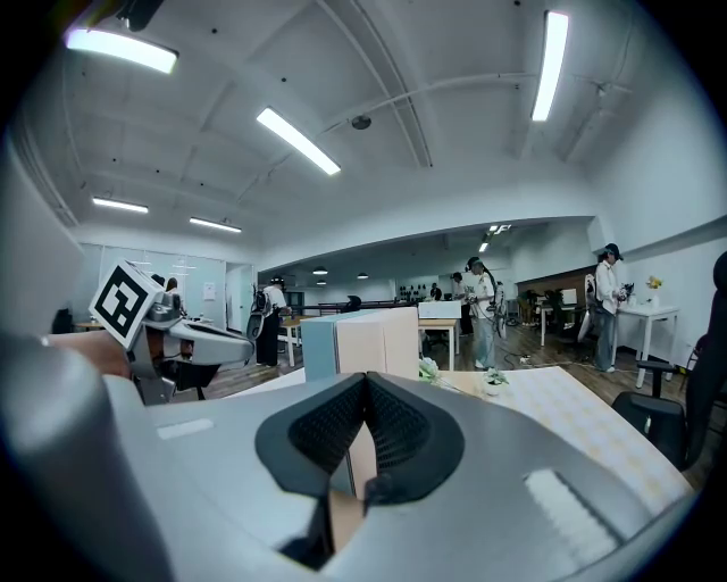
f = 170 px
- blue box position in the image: (316, 346)
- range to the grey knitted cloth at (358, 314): no grey knitted cloth visible
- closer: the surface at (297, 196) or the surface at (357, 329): the surface at (357, 329)
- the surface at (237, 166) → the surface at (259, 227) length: 104.1 inches
